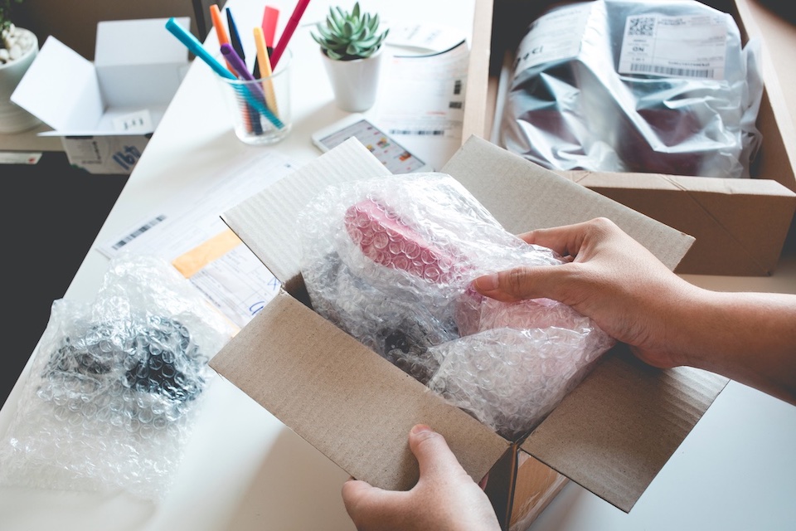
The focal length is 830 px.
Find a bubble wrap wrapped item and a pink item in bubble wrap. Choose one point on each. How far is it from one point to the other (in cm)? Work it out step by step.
Bubble wrap wrapped item: pixel (434, 302), depth ~ 63.5 cm
Pink item in bubble wrap: pixel (444, 270), depth ~ 62.8 cm
Offset across the image ~ 2.5 cm
Depth offset = 63.5 - 62.8 = 0.7 cm
Distance = sqrt(offset across the image**2 + depth offset**2) = sqrt(2.5**2 + 0.7**2) = 2.6 cm
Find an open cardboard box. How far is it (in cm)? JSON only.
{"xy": [105, 91], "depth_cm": 114.3}
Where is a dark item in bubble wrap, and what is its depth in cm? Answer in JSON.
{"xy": [132, 358], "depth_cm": 72.4}
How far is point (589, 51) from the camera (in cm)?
89.6
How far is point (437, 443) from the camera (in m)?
0.565
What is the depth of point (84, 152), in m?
1.020
